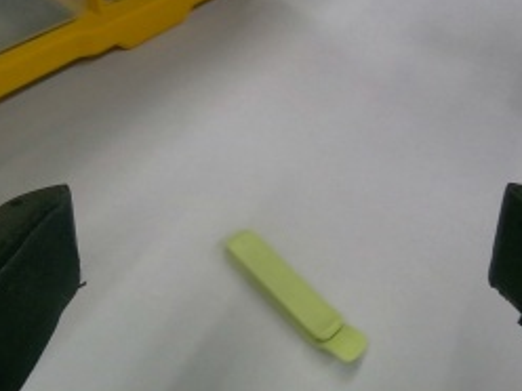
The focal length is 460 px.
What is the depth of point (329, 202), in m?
0.216
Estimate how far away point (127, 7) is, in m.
0.268
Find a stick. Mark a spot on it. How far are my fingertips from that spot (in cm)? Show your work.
Where the fingertips would meet: at (274, 204), depth ~ 11.4 cm
Stick: at (295, 295), depth ~ 17.5 cm
Forward = object depth - fingertip depth = 17.5 - 11.4 = 6.1 cm
Right of the fingertips ~ 1.3 cm
Down from the fingertips ~ 3.9 cm
Total distance = sqrt(forward**2 + right**2 + down**2) = sqrt(6.1**2 + 1.3**2 + 3.9**2) = 7.4 cm
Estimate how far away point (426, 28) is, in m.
0.327
